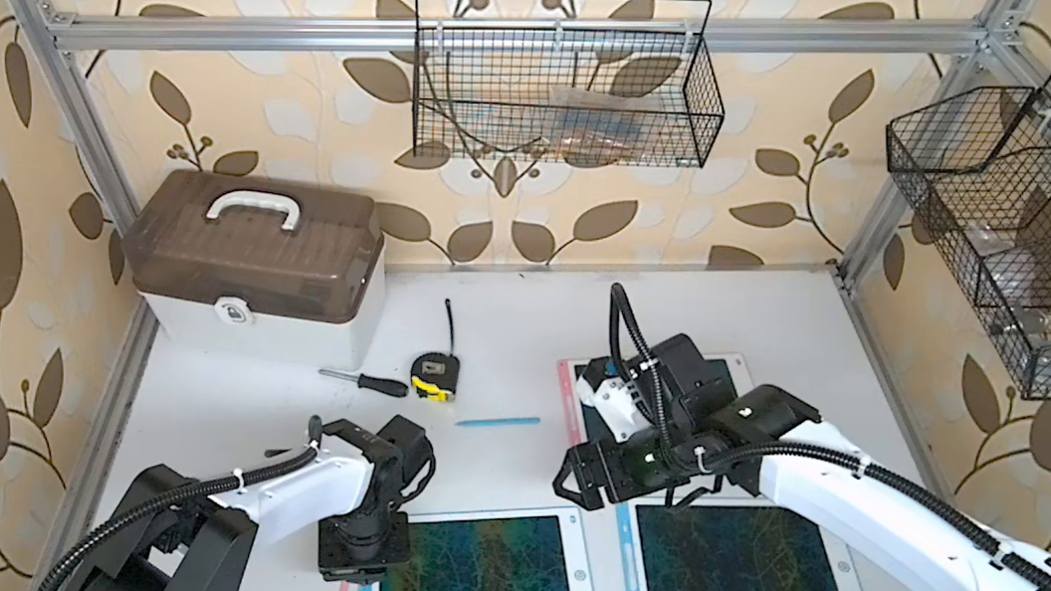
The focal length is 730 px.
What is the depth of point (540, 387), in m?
1.074
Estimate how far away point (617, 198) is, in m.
1.165
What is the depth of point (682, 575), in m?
0.900
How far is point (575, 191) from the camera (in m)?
1.140
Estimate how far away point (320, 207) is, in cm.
101.7
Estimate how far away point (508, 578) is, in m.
0.899
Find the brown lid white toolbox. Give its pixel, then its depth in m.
(290, 272), 0.945 m
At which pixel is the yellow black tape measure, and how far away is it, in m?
(435, 377), 1.067 m
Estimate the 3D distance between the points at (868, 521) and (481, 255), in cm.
83.2
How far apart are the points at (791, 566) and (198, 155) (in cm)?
99.6
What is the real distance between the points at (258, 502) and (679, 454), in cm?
37.0
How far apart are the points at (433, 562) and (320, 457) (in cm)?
35.0
